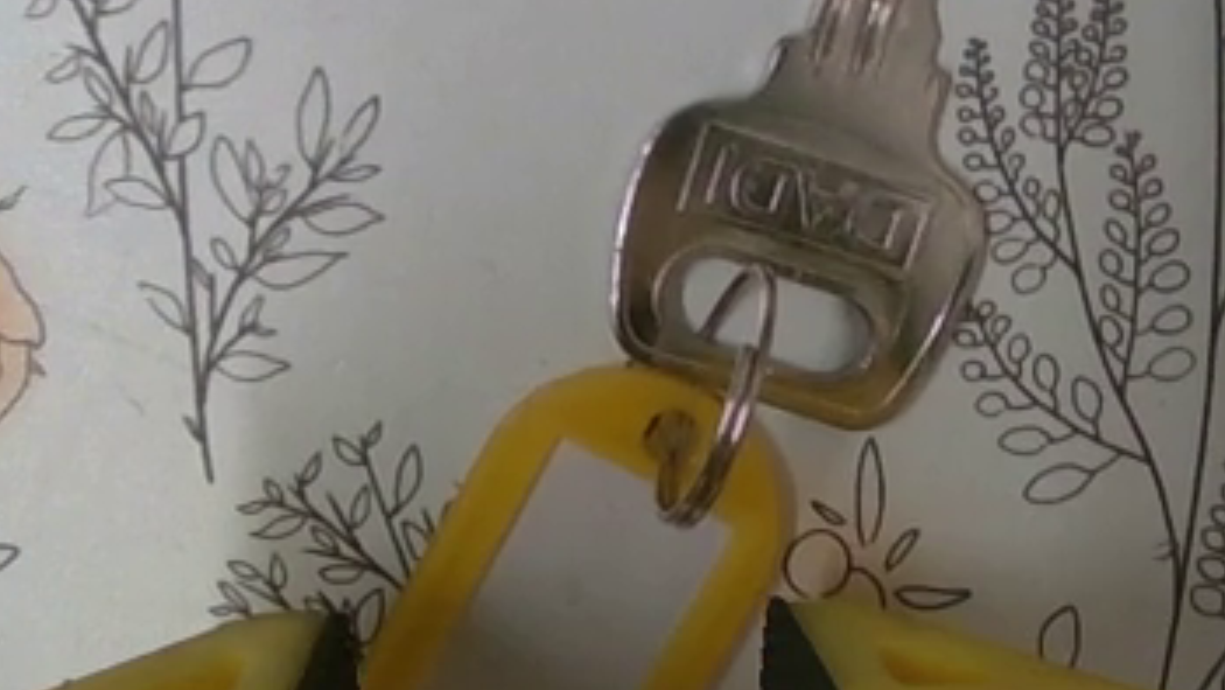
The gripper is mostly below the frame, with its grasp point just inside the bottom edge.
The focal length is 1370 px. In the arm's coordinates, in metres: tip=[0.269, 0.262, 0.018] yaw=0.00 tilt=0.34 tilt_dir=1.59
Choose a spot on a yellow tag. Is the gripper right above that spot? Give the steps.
Yellow tag: pixel (540, 663)
Where the gripper would land: (562, 628)
Offset right in the image ≈ -0.001 m
Offset up in the image ≈ -0.003 m
Image right, in the arm's axes = (cos(yaw), sin(yaw)) = (cos(0.00), sin(0.00)) = (1.000, 0.000)
Image up, in the arm's axes = (-sin(yaw), cos(yaw)) = (0.000, 1.000)
Move = offset right × image right + offset up × image up = -0.001 × (1.000, 0.000) + (-0.003) × (0.000, 1.000) = (-0.001, -0.003) m
Target = tip + move = (0.269, 0.262) + (-0.001, -0.003) = (0.268, 0.259) m
Distance to move = √((-0.001)² + (-0.003)²) = 0.003 m
Lined up (within 0.02 m)? 0.003 < 0.02, so yes
